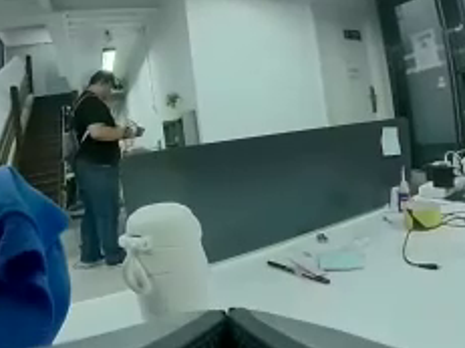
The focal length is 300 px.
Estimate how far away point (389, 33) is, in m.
3.539
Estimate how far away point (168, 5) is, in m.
2.968
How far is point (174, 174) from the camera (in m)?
0.554
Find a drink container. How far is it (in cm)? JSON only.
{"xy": [164, 258], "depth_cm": 23.3}
